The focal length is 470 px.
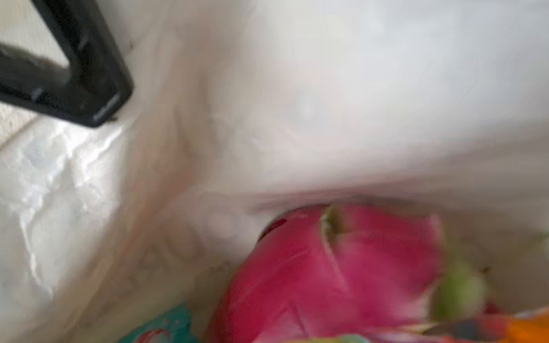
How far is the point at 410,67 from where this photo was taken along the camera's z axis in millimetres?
132

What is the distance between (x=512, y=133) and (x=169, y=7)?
4.12 inches

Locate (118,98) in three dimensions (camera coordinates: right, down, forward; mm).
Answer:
(-35, -15, 99)

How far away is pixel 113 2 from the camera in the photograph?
95 millimetres

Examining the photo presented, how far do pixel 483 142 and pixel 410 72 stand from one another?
0.127ft

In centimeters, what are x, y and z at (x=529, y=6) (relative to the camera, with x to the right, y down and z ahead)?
(5.4, -3.5, 12.5)

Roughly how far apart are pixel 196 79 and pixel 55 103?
44mm

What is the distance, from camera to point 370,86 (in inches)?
5.36

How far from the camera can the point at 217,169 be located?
0.16m

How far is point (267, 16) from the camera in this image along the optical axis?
0.409ft

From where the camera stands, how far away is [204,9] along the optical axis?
117mm

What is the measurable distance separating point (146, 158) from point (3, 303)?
5.5 cm

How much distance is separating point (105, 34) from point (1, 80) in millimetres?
23

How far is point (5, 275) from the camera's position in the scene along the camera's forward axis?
0.362 ft

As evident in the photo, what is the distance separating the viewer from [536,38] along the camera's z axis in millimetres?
129

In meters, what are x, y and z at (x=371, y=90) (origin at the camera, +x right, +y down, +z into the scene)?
(0.024, -0.020, 0.137)

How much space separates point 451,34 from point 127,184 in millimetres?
87

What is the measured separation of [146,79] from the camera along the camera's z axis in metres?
0.11
